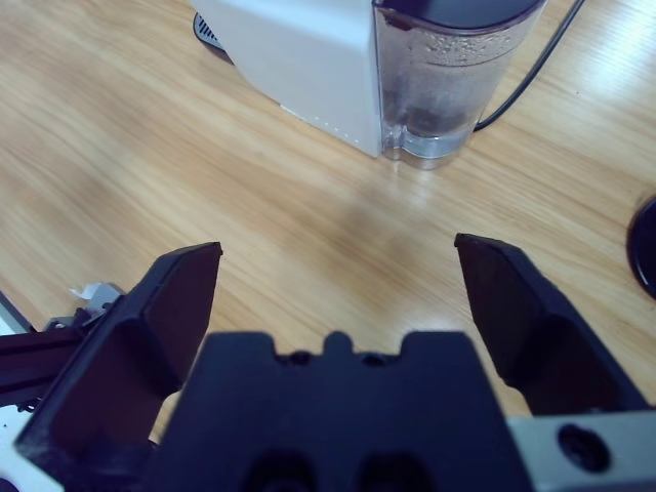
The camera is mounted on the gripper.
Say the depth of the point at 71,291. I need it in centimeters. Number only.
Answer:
35.8
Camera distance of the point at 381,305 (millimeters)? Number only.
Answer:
293
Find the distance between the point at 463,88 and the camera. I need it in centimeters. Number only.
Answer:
18.0
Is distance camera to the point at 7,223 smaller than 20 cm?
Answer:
No
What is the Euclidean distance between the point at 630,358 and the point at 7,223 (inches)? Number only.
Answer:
28.1
